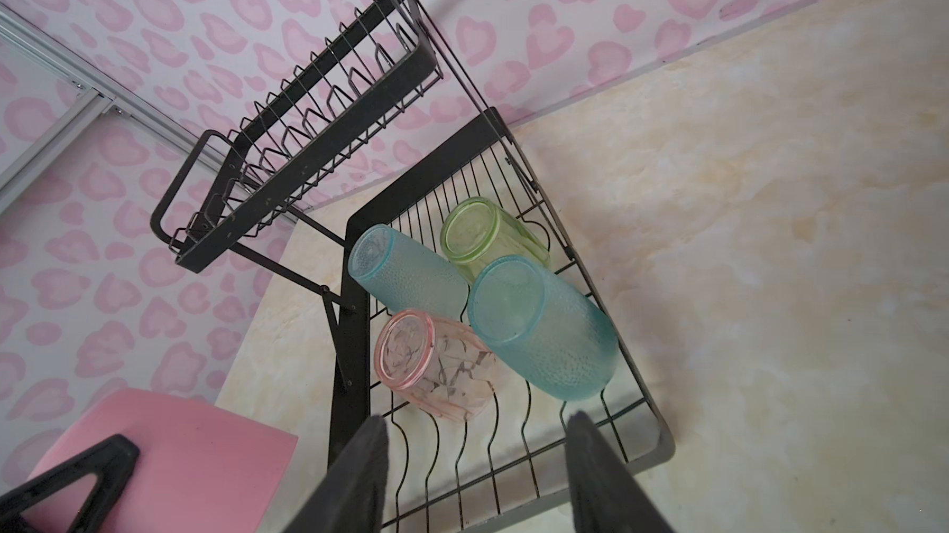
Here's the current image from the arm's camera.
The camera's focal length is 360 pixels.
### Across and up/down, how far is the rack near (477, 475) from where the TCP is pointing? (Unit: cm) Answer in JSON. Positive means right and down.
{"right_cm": 0.3, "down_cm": 22.1}

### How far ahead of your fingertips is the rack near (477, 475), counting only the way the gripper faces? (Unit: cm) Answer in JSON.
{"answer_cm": 12.2}

